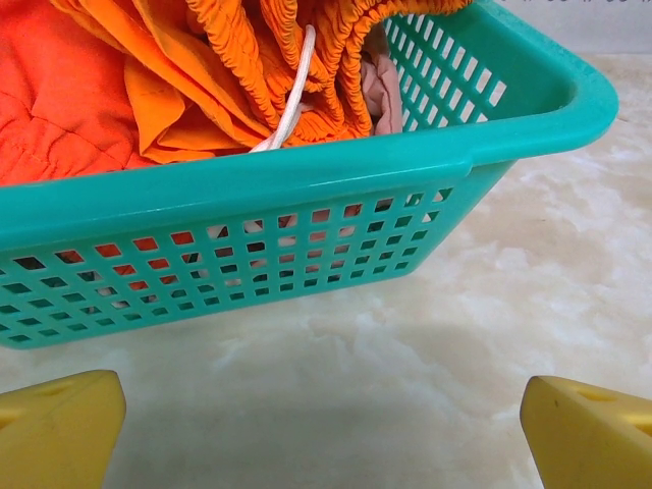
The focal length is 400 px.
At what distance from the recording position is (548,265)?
0.689 ft

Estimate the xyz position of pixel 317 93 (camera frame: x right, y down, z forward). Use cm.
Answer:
(-0.1, -7.2, 18.5)

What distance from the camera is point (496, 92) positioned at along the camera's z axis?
0.154 m

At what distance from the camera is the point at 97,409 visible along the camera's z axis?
0.279 feet

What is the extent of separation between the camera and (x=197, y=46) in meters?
0.142

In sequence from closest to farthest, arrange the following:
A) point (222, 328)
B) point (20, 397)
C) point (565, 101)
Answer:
point (20, 397) → point (565, 101) → point (222, 328)

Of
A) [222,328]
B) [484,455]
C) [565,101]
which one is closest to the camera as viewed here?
[565,101]

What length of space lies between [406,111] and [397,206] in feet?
0.339

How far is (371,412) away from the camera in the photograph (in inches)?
6.23

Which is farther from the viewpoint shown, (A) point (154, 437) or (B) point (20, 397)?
(A) point (154, 437)

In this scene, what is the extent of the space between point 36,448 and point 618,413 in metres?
0.103

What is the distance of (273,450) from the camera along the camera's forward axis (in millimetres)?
148

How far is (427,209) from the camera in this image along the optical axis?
0.140 metres

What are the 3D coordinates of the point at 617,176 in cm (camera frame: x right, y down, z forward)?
(19.7, -4.7, 26.1)

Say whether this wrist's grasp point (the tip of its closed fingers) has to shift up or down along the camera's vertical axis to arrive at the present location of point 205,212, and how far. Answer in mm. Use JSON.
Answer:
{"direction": "up", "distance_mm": 42}

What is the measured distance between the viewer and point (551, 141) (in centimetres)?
10.4

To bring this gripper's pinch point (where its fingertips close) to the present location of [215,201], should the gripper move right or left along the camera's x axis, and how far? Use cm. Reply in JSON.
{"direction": "left", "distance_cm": 2.3}

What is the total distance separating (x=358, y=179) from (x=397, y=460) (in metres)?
0.111

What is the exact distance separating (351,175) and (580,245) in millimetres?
189

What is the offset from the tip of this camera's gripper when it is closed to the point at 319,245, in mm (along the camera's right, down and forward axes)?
(-1, -35, 49)

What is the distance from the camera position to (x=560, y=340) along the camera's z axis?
0.591 feet

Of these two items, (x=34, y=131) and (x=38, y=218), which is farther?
(x=34, y=131)

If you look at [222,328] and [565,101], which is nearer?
[565,101]

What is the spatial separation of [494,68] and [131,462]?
20.1 centimetres

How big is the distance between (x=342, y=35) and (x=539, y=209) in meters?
0.158

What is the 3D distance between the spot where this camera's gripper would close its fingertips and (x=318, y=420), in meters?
0.070

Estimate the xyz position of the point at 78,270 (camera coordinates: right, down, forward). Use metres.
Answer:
(-0.072, 0.007, 0.119)
